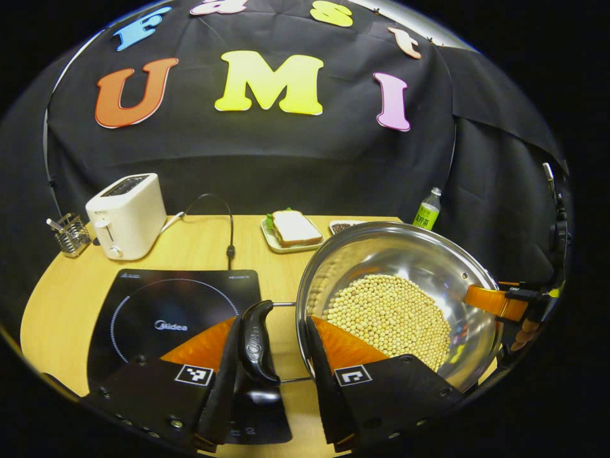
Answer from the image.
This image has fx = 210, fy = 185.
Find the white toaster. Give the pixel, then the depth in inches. (126, 216), 11.4 in
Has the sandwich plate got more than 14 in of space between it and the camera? yes
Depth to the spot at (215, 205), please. around 26.6 in
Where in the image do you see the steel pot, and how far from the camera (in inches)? (415, 254), 10.1 in
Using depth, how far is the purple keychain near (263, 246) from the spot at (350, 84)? This photo doesn't show any purple keychain.
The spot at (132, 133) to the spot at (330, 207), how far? around 33.0 in
